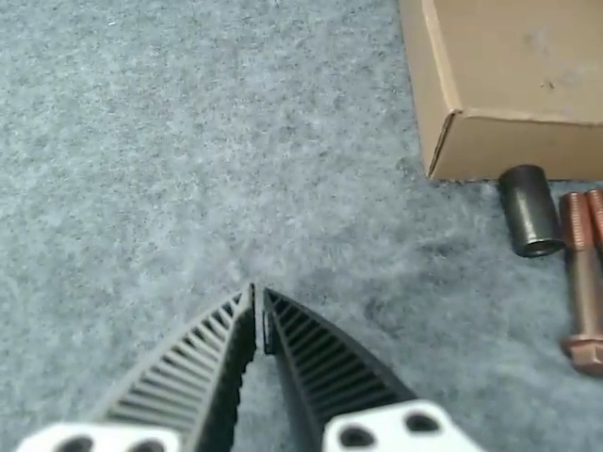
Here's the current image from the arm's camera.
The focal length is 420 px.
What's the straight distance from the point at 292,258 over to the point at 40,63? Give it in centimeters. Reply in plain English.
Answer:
The real-world distance between the point at 292,258 and the point at 40,63 is approximately 17.7 cm.
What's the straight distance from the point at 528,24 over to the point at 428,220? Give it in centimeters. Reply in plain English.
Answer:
The real-world distance between the point at 528,24 and the point at 428,220 is approximately 13.9 cm.
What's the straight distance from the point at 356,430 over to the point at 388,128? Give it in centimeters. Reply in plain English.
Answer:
The real-world distance between the point at 356,430 and the point at 388,128 is approximately 15.5 cm.
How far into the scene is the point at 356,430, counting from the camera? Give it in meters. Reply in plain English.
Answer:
The point at 356,430 is at a depth of 0.071 m.
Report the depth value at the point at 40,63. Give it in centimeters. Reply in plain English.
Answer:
The point at 40,63 is at a depth of 22.7 cm.
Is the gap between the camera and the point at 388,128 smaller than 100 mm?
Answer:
no
